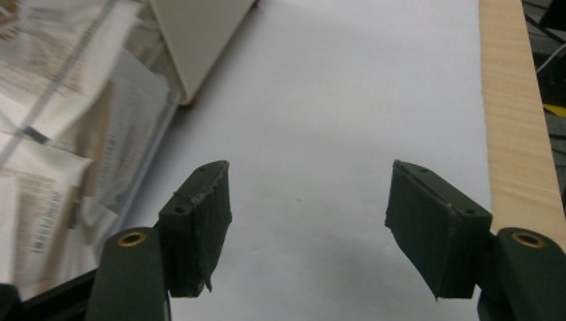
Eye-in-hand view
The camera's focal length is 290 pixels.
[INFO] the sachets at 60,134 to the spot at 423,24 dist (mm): 243
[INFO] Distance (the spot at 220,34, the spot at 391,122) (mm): 114
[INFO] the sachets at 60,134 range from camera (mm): 95
